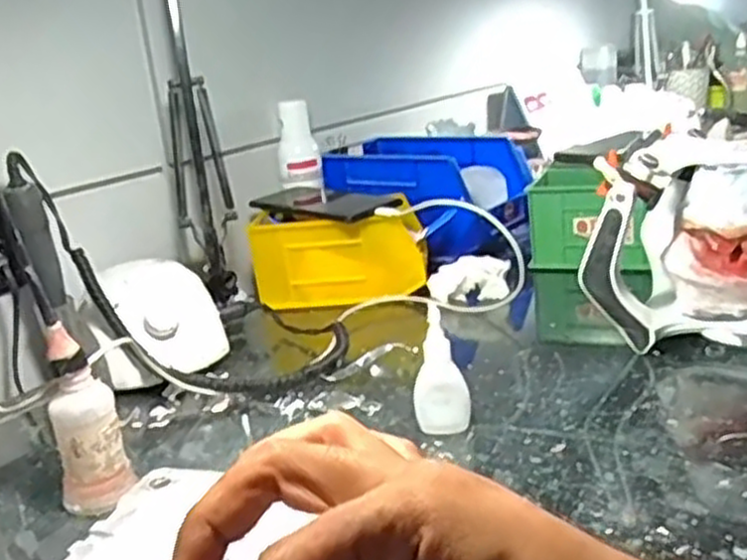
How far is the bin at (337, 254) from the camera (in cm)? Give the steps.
Opposite edges: (250, 257), (426, 257)
Physical span ~ 17.9 cm
Span in the image = 426 - 250 = 176 px
Focal length ~ 790 px
Distance from the camera = focal length * physical span / span in the image = 790 * 17.9 / 176 = 80.3 cm
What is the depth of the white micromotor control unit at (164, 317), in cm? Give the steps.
Opposite edges: (91, 334), (210, 295)
Physical span ~ 10.8 cm
Span in the image = sqrt((210 - 91)**2 + (334 - 295)**2) = 125 px
Distance from the camera = focal length * physical span / span in the image = 790 * 10.8 / 125 = 68.3 cm
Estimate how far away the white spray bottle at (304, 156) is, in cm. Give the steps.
Opposite edges: (293, 99), (302, 187)
Physical span ~ 9.8 cm
Span in the image = sqrt((302 - 293)**2 + (187 - 99)**2) = 88 px
Distance from the camera = focal length * physical span / span in the image = 790 * 9.8 / 88 = 88.0 cm
